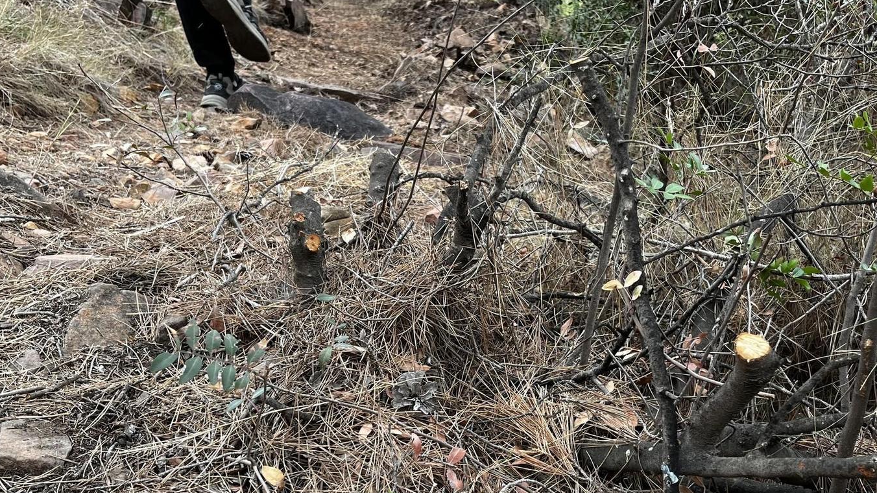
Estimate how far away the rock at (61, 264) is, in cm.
262.3
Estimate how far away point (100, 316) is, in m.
2.338
